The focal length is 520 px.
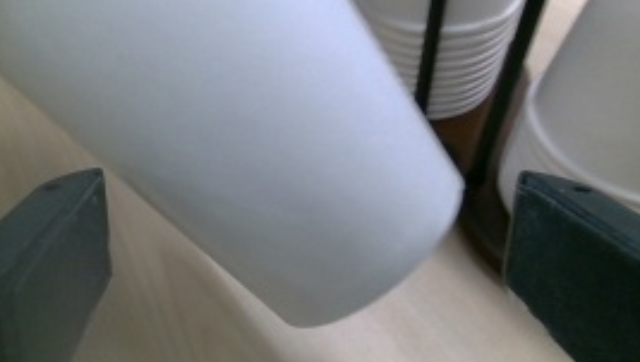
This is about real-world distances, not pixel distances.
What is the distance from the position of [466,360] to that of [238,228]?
121 millimetres

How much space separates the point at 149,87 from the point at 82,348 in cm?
14.5

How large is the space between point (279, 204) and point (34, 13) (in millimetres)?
60

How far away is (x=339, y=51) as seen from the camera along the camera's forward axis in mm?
108

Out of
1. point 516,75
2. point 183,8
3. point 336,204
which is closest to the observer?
point 183,8

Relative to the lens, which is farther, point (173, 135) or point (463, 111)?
point (463, 111)

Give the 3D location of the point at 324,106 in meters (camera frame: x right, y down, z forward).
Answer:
(0.001, -0.015, 0.106)

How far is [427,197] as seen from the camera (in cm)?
12.4

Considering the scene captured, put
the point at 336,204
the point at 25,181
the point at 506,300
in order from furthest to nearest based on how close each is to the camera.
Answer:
the point at 25,181
the point at 506,300
the point at 336,204

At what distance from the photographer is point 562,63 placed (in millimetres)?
182

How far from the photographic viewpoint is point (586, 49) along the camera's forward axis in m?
0.17

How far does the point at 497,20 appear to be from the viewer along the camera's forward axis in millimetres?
223

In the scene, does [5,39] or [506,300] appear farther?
[506,300]

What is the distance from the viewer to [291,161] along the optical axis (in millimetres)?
107

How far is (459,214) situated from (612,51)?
0.09 metres

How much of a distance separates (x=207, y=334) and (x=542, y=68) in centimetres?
22.8

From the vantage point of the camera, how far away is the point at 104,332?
201mm

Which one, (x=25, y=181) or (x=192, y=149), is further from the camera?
(x=25, y=181)

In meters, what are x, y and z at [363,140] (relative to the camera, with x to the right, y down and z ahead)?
(0.009, -0.009, 0.112)

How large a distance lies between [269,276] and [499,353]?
4.51 inches

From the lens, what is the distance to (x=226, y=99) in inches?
3.87

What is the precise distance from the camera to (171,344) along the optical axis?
0.20 meters

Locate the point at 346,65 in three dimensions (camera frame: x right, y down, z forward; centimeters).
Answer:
(0.5, -2.4, 10.9)
